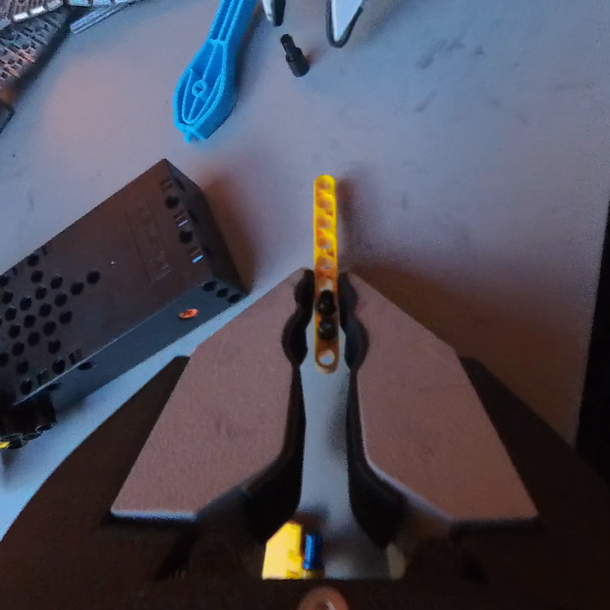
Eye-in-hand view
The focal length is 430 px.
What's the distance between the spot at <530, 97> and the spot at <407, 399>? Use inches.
The vector from the spot at <530, 97> to the spot at <407, 399> has a length of 4.9 in.
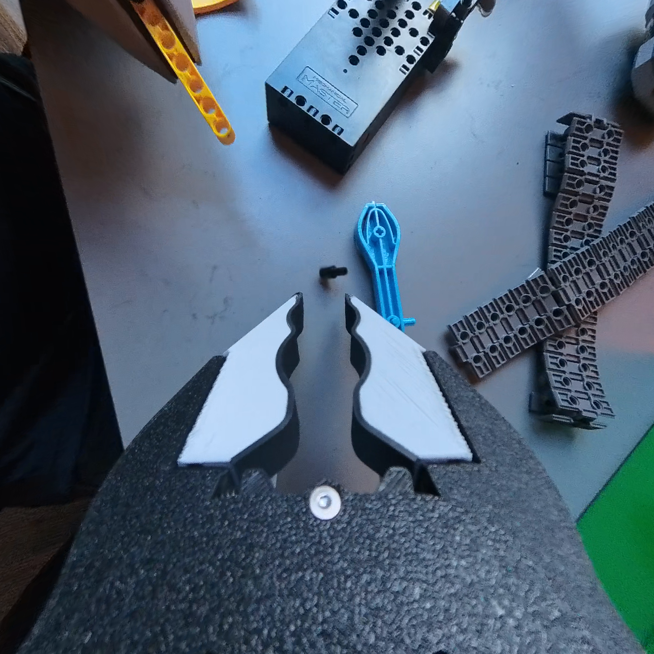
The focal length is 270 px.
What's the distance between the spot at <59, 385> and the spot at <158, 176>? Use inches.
The vector from the spot at <59, 385> to the spot at <158, 176> has a length of 6.4 in.
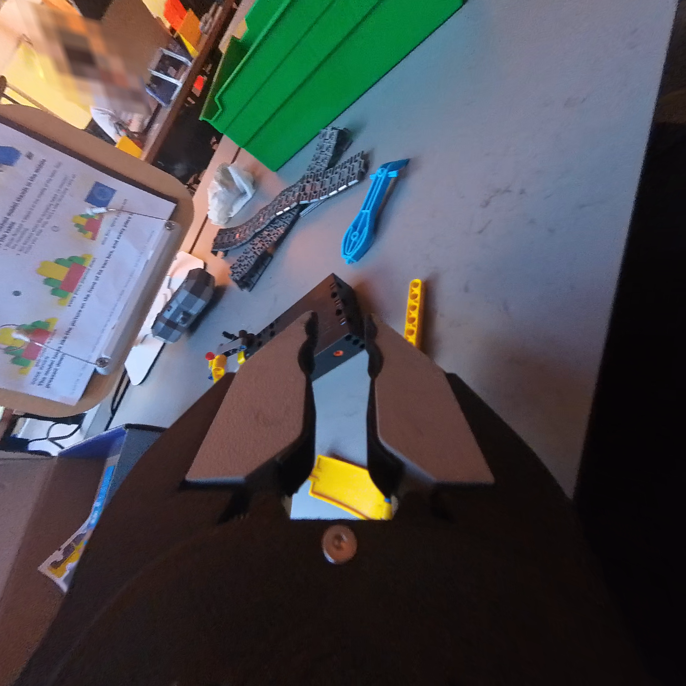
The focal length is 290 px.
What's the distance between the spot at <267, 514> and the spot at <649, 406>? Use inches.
The vector from the spot at <267, 514> to the spot at <649, 406> has a length of 5.4 in.
